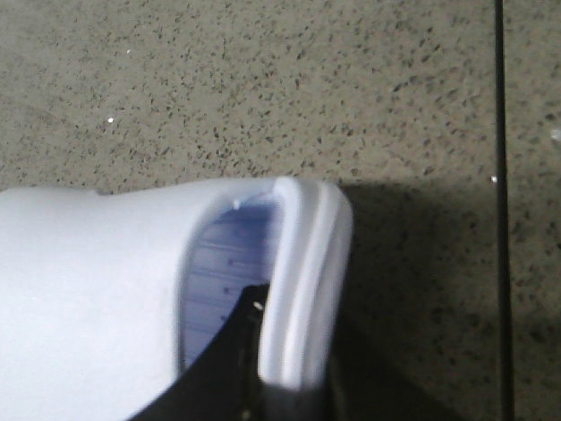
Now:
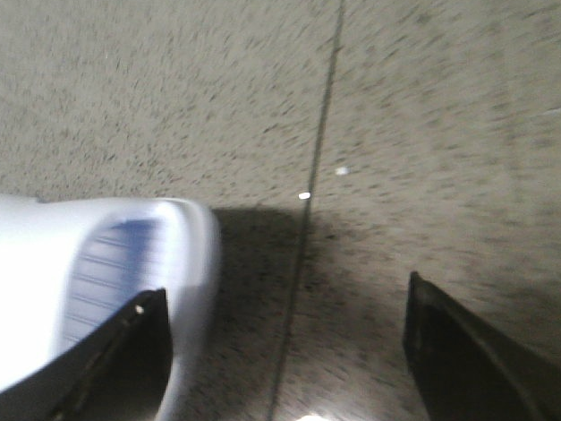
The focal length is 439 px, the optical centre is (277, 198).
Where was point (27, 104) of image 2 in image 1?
[53, 98]
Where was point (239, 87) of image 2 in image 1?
[341, 34]
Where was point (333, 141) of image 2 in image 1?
[528, 88]
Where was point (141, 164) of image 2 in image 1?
[208, 155]
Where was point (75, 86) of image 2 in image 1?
[109, 68]
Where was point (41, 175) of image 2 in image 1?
[77, 181]
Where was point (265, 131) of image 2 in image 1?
[396, 88]
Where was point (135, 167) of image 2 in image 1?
[200, 161]
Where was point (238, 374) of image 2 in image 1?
out of view
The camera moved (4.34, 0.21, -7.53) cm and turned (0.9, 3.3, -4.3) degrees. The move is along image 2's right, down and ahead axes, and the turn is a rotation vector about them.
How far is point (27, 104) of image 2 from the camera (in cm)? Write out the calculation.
Same point in image 1: (53, 98)
Lens distortion: small
Corrected for the turn = (53, 98) rotated by (-0.9, -3.3, 4.3) degrees = (29, 84)
Disparity in y = 84 − 104 = -20 px
Pixels from centre = 84 − 198 = -114 px
Depth = (focal length × move down − pixels from centre × move ahead) / disparity = (439 × 0.21 − (-114) × (-7.53)) / (-20) = (92.19 − 858.42) / (-20) = -766.23 / (-20) = 38.3 cm
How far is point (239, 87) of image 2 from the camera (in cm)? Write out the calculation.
Same point in image 1: (341, 34)
Lens distortion: small
Corrected for the turn = (341, 34) rotated by (-0.9, -3.3, 4.3) degrees = (327, 47)
Disparity in x = 327 − 239 = 88 px
Pixels from centre = 327 − 277 = 50 px
Depth = (focal length × move right − pixels from centre × move ahead) / disparity = (439 × 4.34 − 50 × (-7.53)) / 88 = (1905.26 − (-376.5)) / 88 = 2281.76 / 88 = 25.9 cm
